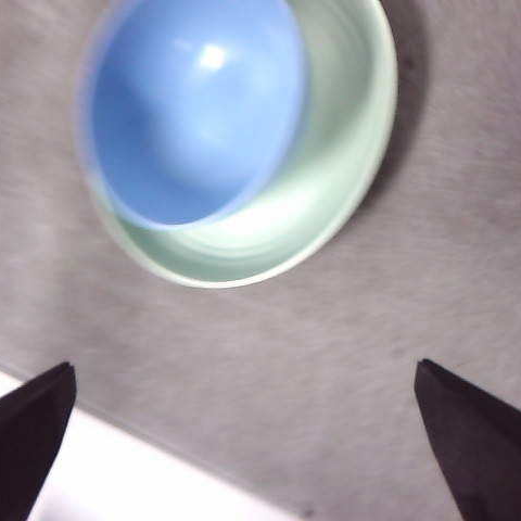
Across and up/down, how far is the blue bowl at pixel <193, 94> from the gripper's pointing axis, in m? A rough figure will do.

0.03 m left, then 0.06 m up

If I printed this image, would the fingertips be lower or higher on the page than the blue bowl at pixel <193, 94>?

lower

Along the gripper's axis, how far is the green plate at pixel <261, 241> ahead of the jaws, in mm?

170 mm

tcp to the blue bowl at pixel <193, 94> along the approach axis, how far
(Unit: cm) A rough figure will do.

23 cm

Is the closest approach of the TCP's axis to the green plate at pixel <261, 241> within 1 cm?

no

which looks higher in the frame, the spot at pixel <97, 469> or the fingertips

the fingertips

